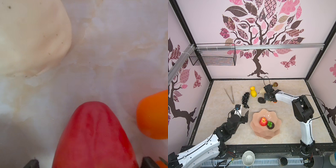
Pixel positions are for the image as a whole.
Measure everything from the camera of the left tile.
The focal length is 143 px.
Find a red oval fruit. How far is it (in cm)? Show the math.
Location: (94, 135)
Edges: (53, 159), (136, 159)
Size in pixels = 136 - 53 = 83 px
Real size ≈ 5.1 cm
Depth = focal length * real size / size in pixels = 143 * 5.1 / 83 = 8.8 cm
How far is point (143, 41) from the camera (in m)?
0.134
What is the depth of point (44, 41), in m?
0.088
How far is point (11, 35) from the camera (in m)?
0.077
